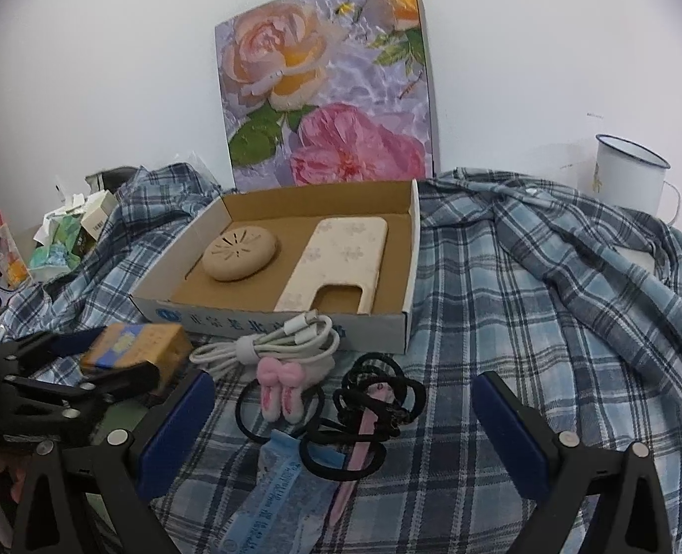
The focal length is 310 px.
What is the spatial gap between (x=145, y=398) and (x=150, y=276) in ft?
0.391

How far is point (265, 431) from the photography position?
0.157 metres

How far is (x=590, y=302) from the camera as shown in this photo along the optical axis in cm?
16.3

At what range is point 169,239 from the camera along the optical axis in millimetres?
360

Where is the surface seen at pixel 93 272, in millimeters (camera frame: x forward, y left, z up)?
(315, 337, 8)

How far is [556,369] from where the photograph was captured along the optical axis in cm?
14.5

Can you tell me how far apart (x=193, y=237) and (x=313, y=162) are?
6.93 inches

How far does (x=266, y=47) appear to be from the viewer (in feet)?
1.023

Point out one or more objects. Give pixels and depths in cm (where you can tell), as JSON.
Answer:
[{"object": "coiled white cable", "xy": [273, 345]}, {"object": "white enamel mug", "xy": [628, 174]}, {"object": "plaid shirt", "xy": [541, 310], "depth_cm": 18.5}, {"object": "blue packet", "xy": [273, 504], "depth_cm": 9.6}, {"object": "pink bow clip", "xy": [283, 390], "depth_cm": 15.7}, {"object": "floral board", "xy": [327, 87], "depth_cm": 31.7}]

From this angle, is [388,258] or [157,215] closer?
[388,258]

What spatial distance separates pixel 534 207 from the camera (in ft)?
0.769

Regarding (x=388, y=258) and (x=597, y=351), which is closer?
(x=597, y=351)

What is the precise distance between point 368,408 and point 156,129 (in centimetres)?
59.8

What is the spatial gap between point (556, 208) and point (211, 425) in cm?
32.1

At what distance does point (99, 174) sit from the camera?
0.489 metres

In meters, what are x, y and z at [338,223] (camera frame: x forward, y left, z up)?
(0.298, 0.002, 0.052)

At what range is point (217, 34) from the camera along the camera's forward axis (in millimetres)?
320

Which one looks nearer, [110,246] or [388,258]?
[388,258]
